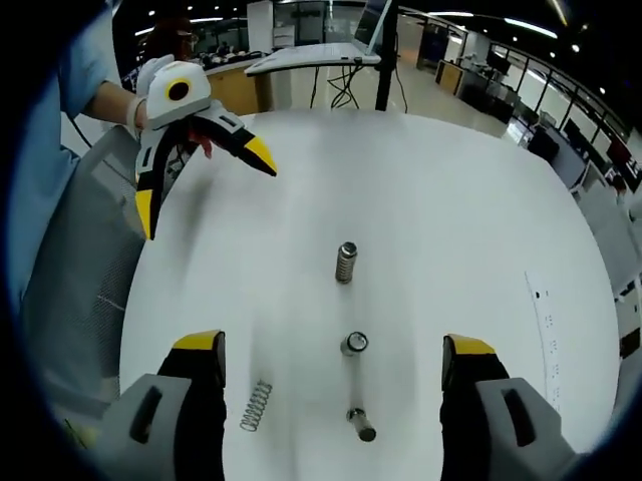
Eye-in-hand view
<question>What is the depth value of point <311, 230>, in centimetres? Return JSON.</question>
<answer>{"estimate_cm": 24.4}</answer>
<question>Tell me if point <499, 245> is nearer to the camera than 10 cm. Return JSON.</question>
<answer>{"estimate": false}</answer>
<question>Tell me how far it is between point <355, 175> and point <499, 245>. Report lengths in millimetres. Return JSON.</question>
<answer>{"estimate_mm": 240}</answer>
